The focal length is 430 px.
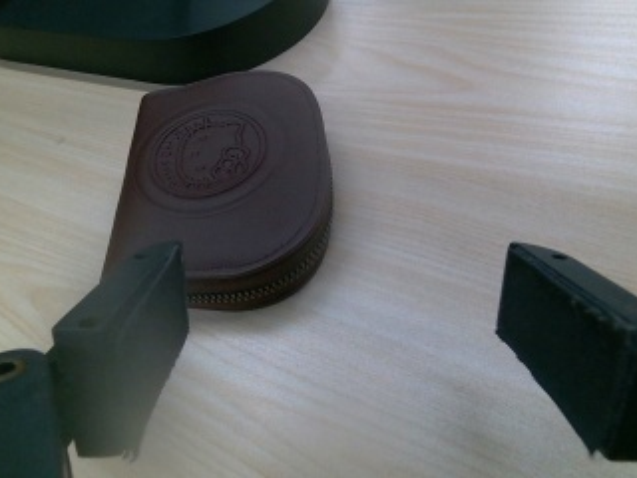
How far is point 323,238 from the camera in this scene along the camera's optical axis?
160 mm

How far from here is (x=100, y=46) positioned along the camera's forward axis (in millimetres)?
244

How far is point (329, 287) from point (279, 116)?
7.4cm

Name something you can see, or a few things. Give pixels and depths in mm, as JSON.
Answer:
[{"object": "brown zip pouch", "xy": [221, 184], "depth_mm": 163}]

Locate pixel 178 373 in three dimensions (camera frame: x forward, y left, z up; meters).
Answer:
(0.155, 0.051, -0.049)

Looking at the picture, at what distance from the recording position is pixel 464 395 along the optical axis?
13.7 centimetres

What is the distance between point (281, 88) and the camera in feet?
0.617

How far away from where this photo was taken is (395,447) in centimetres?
13.2

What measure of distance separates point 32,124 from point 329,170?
200 mm

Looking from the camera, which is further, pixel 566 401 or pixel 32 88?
pixel 32 88

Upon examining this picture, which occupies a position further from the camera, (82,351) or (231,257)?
(231,257)

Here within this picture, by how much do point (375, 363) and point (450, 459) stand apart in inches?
1.39

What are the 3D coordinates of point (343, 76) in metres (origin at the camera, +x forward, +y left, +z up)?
(0.228, -0.013, 0.085)

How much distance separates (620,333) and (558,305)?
0.045 ft

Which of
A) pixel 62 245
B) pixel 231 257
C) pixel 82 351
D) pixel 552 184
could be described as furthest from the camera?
pixel 62 245

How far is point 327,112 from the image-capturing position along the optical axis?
21.5 centimetres

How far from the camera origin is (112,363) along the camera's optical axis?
0.065 meters

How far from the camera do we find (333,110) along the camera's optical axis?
21.5 centimetres
